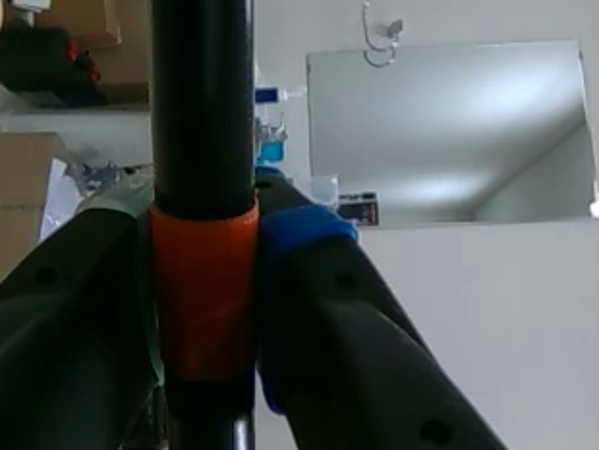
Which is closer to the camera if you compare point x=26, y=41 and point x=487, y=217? Point x=26, y=41.
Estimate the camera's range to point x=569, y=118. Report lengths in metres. 2.52 m.
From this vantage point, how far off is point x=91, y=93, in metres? 2.33 m.
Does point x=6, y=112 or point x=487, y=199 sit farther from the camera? Point x=487, y=199.
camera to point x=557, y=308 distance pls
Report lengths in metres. 2.45 m.
